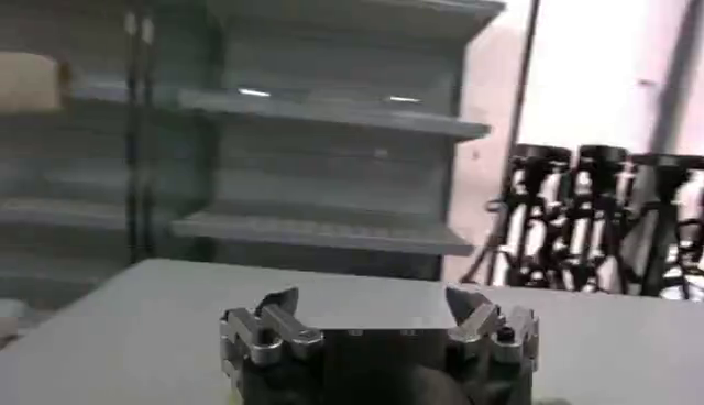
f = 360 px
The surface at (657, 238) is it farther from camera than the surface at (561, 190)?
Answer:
Yes
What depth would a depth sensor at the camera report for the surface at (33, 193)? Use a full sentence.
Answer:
The range from the camera to the surface at (33, 193) is 1.20 m.
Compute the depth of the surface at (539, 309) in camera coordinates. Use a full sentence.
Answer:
The distance between the lens and the surface at (539, 309) is 0.54 m.
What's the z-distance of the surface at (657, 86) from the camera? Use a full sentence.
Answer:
Relative to the camera, the surface at (657, 86) sits at a depth of 1.71 m.
